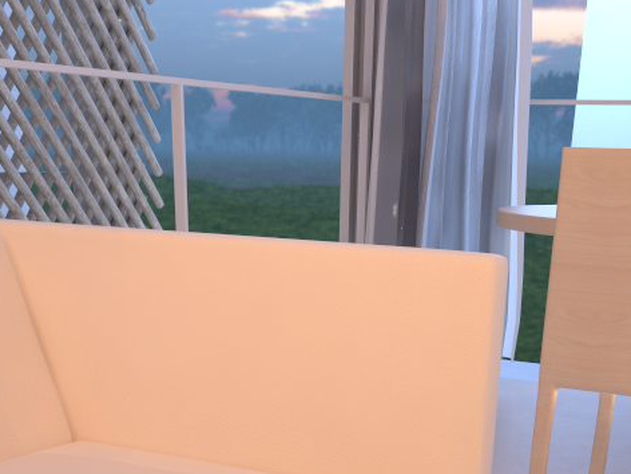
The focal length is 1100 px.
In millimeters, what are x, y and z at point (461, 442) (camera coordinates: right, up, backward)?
(91, -116, -697)

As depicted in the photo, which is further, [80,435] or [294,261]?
[80,435]

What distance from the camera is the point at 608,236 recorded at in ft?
3.65

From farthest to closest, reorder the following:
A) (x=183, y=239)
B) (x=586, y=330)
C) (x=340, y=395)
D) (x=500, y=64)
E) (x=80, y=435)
(x=500, y=64) → (x=586, y=330) → (x=80, y=435) → (x=183, y=239) → (x=340, y=395)

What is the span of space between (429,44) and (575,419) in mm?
724

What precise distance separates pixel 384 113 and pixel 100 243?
54.1 inches

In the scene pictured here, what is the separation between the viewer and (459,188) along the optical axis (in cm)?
224

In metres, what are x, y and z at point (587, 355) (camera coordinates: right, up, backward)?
(0.26, -0.10, -1.12)

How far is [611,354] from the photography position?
3.65 feet

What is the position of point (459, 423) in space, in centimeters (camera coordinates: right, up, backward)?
(9, -11, -70)

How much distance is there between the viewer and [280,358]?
0.76 metres

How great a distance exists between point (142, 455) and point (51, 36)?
3586 mm

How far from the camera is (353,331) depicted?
2.40 ft

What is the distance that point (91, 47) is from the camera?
4.44 metres

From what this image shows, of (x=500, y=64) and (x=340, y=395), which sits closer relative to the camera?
(x=340, y=395)

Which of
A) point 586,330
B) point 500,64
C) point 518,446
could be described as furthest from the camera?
point 500,64

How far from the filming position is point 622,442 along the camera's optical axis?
1789 mm

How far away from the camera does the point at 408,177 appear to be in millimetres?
2228

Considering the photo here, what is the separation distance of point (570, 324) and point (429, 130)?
1.14 meters

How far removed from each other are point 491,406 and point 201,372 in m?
0.21

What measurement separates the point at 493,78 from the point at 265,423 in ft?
4.91

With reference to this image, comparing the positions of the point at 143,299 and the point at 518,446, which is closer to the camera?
the point at 143,299

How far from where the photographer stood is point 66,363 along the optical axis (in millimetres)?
859
